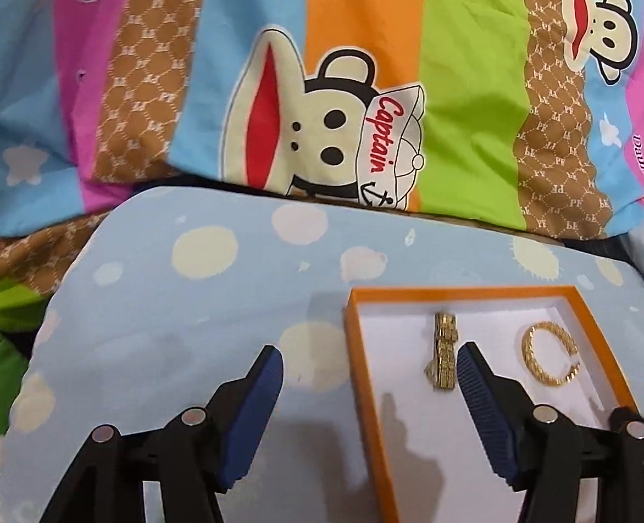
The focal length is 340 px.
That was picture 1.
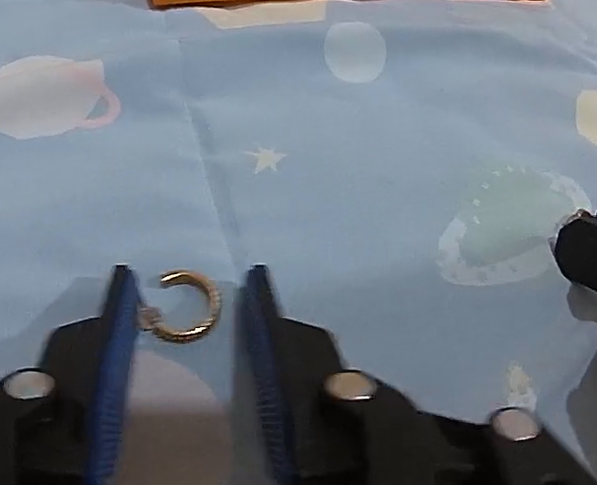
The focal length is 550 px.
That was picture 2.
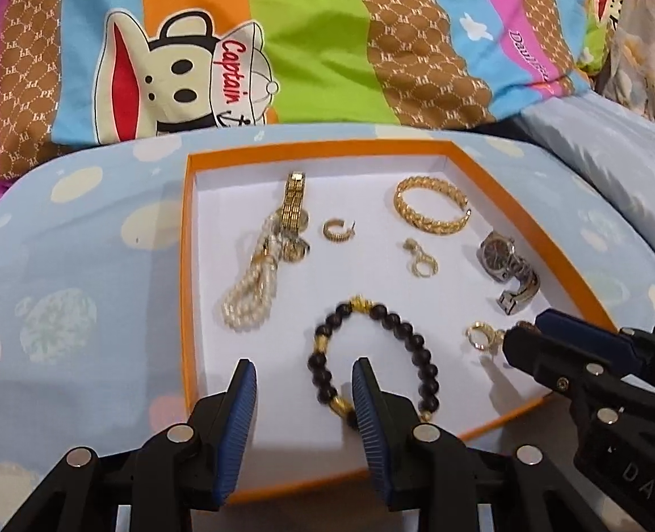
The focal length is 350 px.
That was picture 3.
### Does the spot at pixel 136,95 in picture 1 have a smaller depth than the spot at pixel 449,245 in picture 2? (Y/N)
N

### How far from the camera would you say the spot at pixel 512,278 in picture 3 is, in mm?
198 mm

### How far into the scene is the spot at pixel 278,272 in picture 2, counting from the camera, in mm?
140 mm

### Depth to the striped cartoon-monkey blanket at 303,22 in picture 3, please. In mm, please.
348 mm

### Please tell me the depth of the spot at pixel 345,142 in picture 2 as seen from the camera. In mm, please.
167 mm

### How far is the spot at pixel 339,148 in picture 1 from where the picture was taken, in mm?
319 mm

